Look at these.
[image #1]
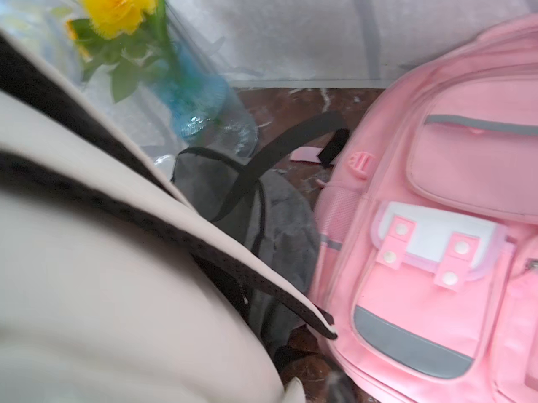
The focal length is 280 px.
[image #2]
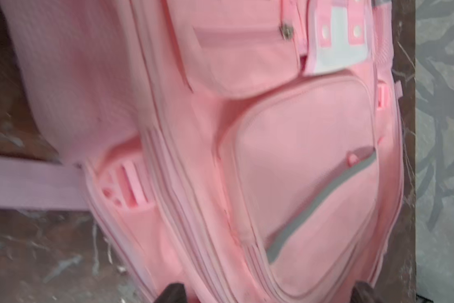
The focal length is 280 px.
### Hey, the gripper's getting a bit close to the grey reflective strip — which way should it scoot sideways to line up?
right

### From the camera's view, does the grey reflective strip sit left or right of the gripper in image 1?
right

